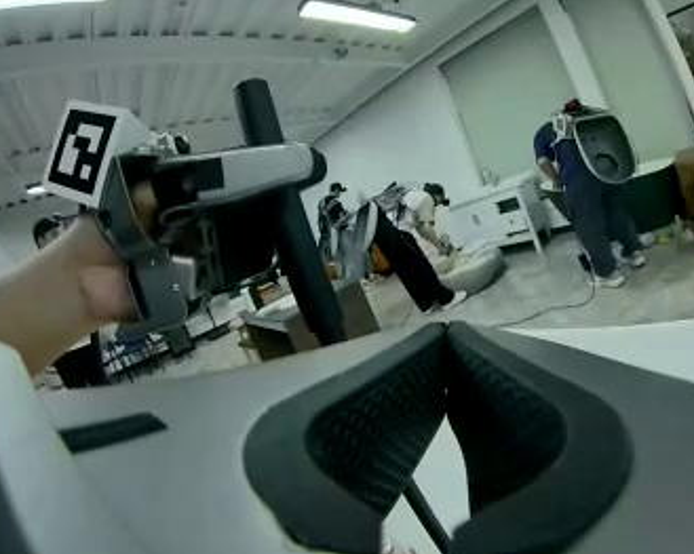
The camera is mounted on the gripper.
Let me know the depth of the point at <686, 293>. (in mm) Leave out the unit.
1120
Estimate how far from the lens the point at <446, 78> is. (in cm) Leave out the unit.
323.6
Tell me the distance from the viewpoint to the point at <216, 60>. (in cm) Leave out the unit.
222.8
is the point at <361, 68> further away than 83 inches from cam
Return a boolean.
True
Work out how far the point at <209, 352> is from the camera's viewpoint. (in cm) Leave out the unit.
396.8
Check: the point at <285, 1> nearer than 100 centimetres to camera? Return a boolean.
False
